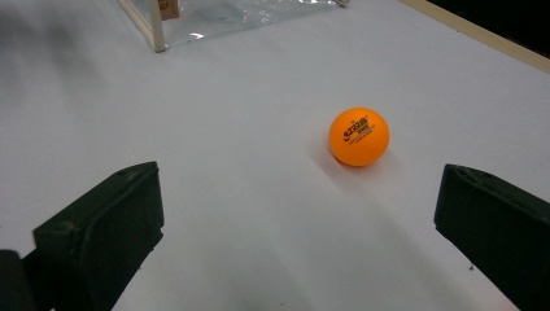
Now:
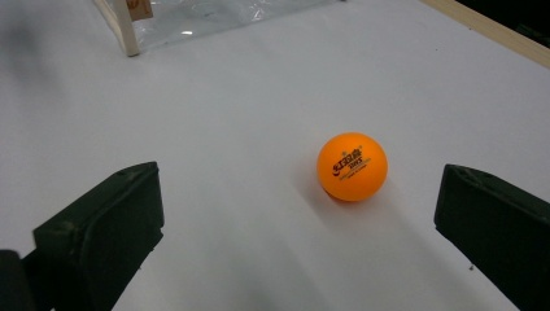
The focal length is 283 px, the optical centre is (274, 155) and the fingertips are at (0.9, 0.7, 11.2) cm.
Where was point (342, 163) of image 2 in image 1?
[351, 130]
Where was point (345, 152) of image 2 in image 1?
[354, 120]
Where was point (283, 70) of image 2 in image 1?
[293, 64]
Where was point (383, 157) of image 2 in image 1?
[385, 125]
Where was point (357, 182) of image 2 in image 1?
[364, 146]
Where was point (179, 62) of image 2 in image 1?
[201, 57]
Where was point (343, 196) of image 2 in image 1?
[351, 160]
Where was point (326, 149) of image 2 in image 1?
[337, 120]
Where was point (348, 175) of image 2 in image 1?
[357, 139]
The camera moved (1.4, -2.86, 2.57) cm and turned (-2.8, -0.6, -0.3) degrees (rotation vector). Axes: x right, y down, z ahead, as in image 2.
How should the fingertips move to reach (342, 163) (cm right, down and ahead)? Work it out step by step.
Match in image 1: (351, 130)
Lens distortion: small
Without the rotation = (351, 130) rotated by (2.8, 0.6, 0.3) degrees = (355, 116)
Disparity in y = 116 − 163 = -47 px
Pixels from centre = 116 − 155 = -39 px
Depth = (focal length × move down − pixels from centre × move ahead) / disparity = (283 × (-2.86) − (-39) × 2.57) / (-47) = (-809.38 − (-100.23)) / (-47) = -709.15 / (-47) = 15.1 cm
Right of the camera = (x − centre x) × depth / focal length = (342 − 274) × 15.1 / 283 = 3.6 cm
Down from the camera = (y − centre y) × depth / focal length = (163 − 155) × 15.1 / 283 = 0.4 cm
From the fingertips = (right, down, depth) − fingertips = (3.6, 0.4, 15.1) − (0.9, 0.7, 11.2) = (2.7, -0.3, 3.9) cm
Between the fingers? no
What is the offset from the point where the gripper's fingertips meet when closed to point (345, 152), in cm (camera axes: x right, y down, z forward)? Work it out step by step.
Match in image 1: (354, 120)
Lens distortion: small
Without the rotation = (354, 120) rotated by (2.8, 0.6, 0.3) degrees = (358, 106)
Disparity in y = 106 − 152 = -46 px
Pixels from centre = 106 − 155 = -49 px
Depth = (focal length × move down − pixels from centre × move ahead) / disparity = (283 × (-2.86) − (-49) × 2.57) / (-46) = (-809.38 − (-125.93)) / (-46) = -683.45 / (-46) = 14.9 cm
Right of the camera = (x − centre x) × depth / focal length = (345 − 274) × 14.9 / 283 = 3.7 cm
Down from the camera = (y − centre y) × depth / focal length = (152 − 155) × 14.9 / 283 = -0.2 cm
From the fingertips = (right, down, depth) − fingertips = (3.7, -0.2, 14.9) − (0.9, 0.7, 11.2) = (2.8, -0.9, 3.7) cm
Between the fingers? no
